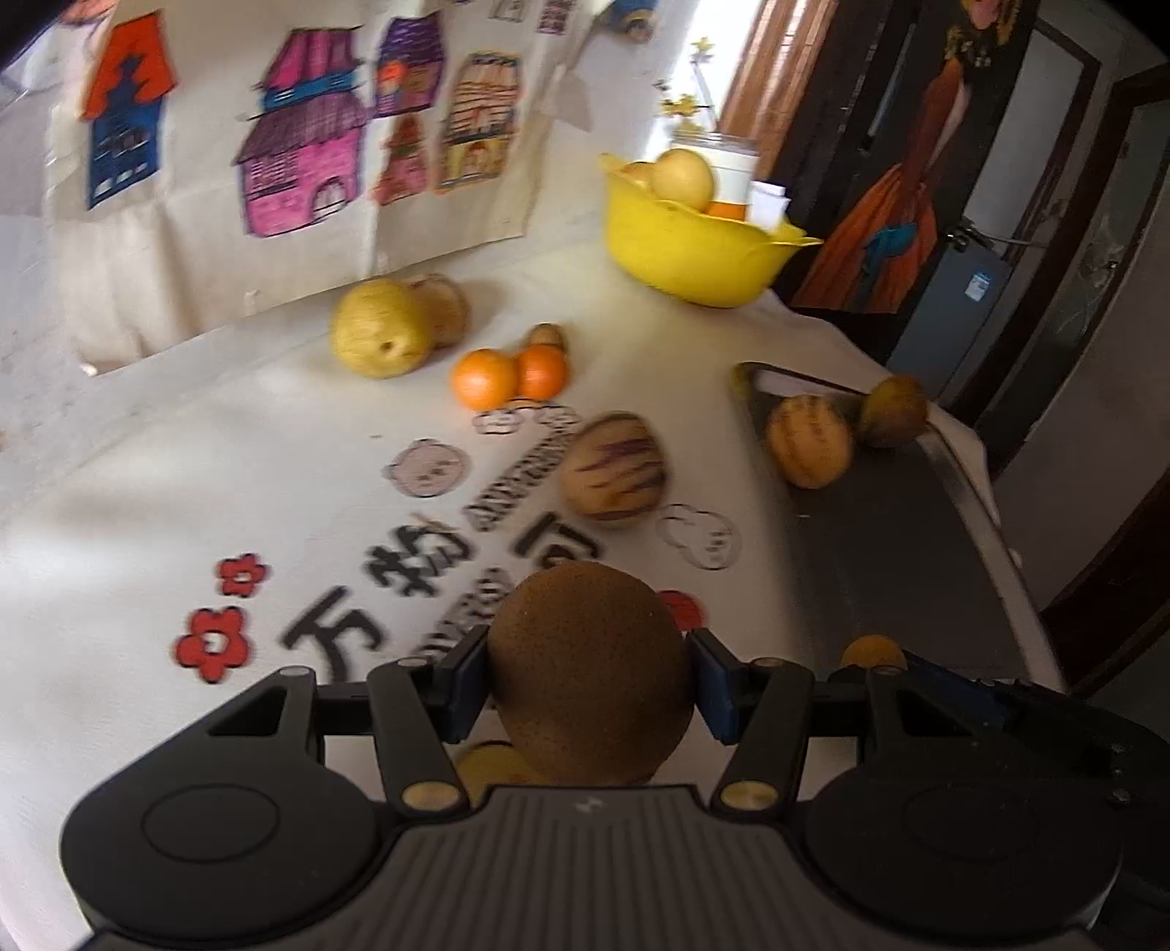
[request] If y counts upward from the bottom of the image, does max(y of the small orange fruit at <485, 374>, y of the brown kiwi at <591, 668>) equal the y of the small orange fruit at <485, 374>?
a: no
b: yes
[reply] b
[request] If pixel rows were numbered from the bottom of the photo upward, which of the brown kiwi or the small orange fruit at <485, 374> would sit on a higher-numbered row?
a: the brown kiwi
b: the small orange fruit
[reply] b
